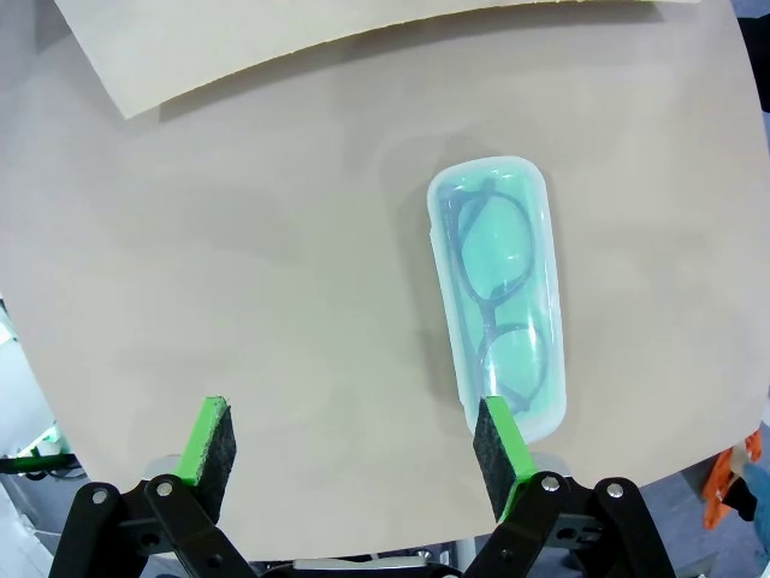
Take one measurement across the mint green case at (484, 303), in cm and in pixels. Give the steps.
Physical size: about 6.7 cm
Endpoints: (444, 309), (559, 293)
Size in pixels = sqrt((559 - 444)^2 + (309 - 293)^2) = 116 px
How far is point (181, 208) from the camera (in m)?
0.241
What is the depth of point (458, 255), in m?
0.224
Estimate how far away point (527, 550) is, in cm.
7.2
